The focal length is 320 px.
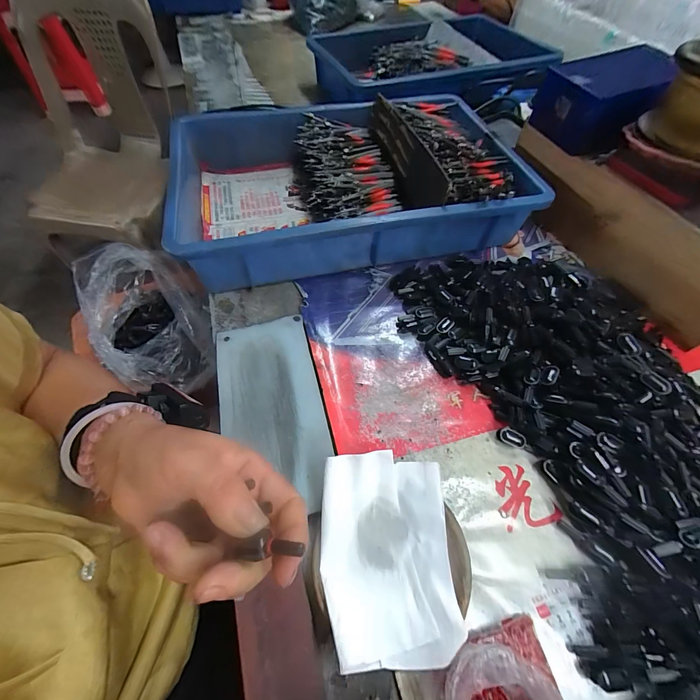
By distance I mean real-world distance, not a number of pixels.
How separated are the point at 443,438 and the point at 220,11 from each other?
1.57 meters

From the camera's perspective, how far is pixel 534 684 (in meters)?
0.19

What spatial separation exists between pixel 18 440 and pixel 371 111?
1.883 feet

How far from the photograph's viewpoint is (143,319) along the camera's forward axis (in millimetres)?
550

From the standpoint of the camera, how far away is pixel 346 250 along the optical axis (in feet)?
1.25

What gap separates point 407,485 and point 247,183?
493 mm

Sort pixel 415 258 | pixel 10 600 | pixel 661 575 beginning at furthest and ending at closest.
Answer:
pixel 415 258 → pixel 661 575 → pixel 10 600

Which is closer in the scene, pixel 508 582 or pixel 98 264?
pixel 508 582

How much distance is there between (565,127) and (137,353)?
0.66 metres

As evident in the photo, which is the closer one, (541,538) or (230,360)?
(541,538)

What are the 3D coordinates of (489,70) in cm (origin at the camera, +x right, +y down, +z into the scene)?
(25.1, -50.2, 58.3)

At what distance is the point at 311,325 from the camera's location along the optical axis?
0.36 m

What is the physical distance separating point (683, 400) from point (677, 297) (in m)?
0.13

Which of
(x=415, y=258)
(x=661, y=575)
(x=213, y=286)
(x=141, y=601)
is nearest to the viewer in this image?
(x=661, y=575)

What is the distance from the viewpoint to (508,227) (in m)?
0.41

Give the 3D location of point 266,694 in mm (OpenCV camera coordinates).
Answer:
(-53, 219, 206)

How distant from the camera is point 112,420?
22.9 cm

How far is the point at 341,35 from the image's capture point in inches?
29.46

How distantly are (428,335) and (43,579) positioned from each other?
35.5cm

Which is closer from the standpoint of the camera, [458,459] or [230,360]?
[458,459]

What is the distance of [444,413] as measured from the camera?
31.3cm

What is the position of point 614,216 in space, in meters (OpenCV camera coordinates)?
(0.306, -0.154, 0.375)

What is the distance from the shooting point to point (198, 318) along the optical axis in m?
0.47
